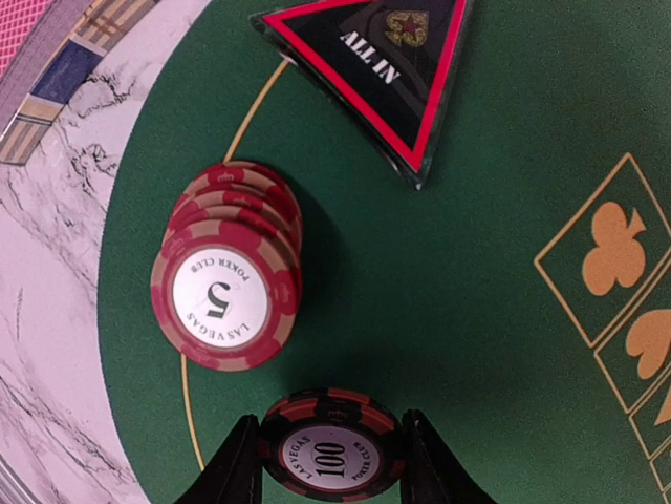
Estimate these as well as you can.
The z-distance from the camera to the point at (112, 124) is 0.106 metres.
Of the point at (224, 208) and the point at (74, 135), nearest the camera position is the point at (224, 208).
The image puts the point at (193, 142) at a depth of 0.103 metres.
